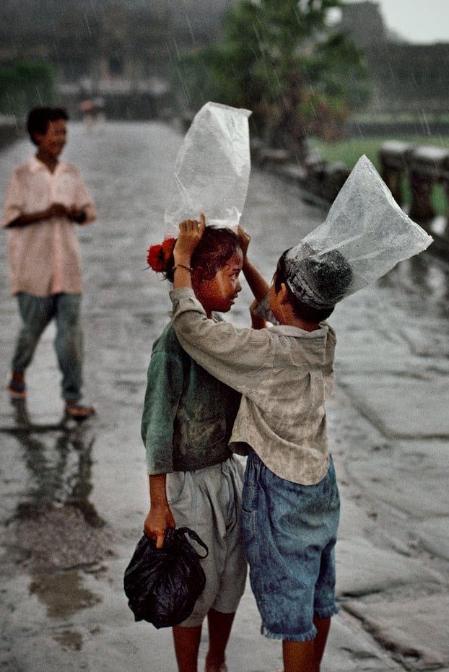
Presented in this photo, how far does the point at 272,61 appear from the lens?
62.1ft

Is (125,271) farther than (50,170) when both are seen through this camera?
Yes

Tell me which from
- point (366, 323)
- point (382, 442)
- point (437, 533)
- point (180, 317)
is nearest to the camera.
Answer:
point (180, 317)

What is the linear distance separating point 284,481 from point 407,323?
4912 mm

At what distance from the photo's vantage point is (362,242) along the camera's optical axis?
2.16 meters

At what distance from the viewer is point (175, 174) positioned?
2305mm

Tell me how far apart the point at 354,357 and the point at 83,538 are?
2.97 meters

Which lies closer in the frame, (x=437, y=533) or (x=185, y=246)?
(x=185, y=246)

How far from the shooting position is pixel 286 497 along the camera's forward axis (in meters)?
2.32

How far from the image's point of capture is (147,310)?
24.4ft

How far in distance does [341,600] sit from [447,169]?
6.93 metres

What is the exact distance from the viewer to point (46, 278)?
4.79 m

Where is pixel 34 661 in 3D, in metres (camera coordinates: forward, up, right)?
(2.72, -0.91, -0.53)

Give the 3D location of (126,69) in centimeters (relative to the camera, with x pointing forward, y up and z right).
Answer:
(7117, 1917, -704)

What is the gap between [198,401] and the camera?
7.86 ft

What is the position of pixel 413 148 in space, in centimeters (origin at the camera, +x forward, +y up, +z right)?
(1062, 203, 205)

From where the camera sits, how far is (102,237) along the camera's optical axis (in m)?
10.9

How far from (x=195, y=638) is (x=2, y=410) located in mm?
2797

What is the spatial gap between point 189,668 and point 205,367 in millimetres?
789

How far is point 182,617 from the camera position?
230cm

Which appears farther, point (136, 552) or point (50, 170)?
point (50, 170)

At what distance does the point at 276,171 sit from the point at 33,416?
13.0m

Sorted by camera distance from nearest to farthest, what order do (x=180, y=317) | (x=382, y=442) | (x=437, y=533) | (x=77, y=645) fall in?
(x=180, y=317)
(x=77, y=645)
(x=437, y=533)
(x=382, y=442)
